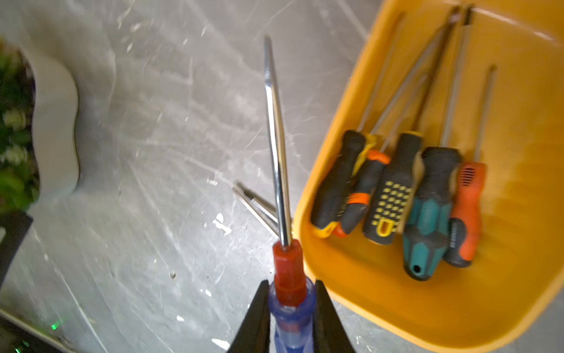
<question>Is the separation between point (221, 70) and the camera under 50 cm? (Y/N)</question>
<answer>Y</answer>
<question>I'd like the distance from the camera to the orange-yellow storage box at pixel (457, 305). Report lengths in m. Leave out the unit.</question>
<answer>0.158</answer>
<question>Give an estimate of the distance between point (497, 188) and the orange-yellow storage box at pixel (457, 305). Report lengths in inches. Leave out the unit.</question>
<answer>3.9</answer>
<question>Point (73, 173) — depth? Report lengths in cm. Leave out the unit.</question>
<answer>25.3</answer>
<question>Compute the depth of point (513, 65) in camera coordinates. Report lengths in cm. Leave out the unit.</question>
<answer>16.0</answer>
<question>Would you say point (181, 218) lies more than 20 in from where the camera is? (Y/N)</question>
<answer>N</answer>
